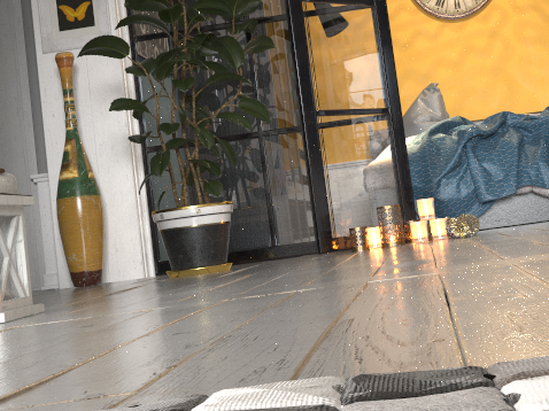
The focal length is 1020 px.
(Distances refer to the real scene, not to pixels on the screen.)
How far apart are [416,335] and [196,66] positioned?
3.57 m

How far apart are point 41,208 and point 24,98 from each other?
601 mm

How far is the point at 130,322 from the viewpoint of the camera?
6.54 ft

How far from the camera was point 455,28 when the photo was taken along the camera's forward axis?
7.65m

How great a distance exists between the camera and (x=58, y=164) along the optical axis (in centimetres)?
515

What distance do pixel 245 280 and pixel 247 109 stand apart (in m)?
1.64

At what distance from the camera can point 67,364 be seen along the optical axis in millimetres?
1343

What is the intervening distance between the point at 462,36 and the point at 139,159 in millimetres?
3397

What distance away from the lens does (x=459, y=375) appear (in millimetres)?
699

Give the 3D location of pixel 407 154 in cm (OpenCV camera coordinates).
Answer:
(66, -25, 505)

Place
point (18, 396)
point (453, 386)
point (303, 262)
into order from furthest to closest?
point (303, 262), point (18, 396), point (453, 386)

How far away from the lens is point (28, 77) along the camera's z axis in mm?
5484

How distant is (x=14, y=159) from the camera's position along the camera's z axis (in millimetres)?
5561

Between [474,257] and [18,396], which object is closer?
[18,396]

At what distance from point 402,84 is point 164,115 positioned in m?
2.95

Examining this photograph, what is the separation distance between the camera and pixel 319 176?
469 centimetres

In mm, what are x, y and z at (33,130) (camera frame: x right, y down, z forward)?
(-1262, -400, 5435)

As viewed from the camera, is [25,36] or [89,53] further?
[25,36]

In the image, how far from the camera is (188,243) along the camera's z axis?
442 centimetres

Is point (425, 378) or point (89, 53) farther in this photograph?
point (89, 53)

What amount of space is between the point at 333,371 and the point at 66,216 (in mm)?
4007

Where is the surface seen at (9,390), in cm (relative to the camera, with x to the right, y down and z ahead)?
(-28, 20, 114)

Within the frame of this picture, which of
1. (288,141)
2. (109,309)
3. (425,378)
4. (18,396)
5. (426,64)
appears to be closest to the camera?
(425,378)
